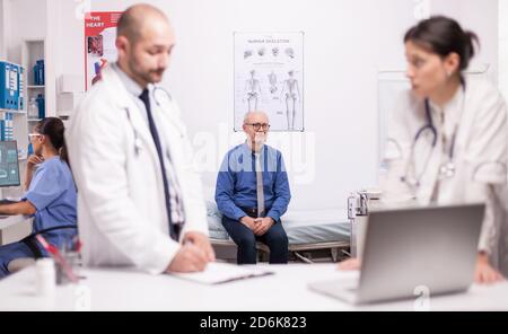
The laptop computer at (413, 254) and the paper on desk at (222, 273) sit about 1.9 ft from each other.
The camera sees the small white bottle at a depth of 8.1 ft.
In camera coordinates, the laptop computer has a depth of 7.6 ft.
From where the picture was taken, the paper on desk is about 8.7 ft away.
Measured point to point, the male doctor in white coat at (137, 160) and the small white bottle at (45, 278) are 1.5 ft apart.
The distance from the spot at (133, 157) to the spot at (474, 229) is 3.2 ft.
The camera depth at the spot at (121, 203) is 8.7 ft.
The male doctor in white coat at (137, 160) is at a depth of 9.0 ft.
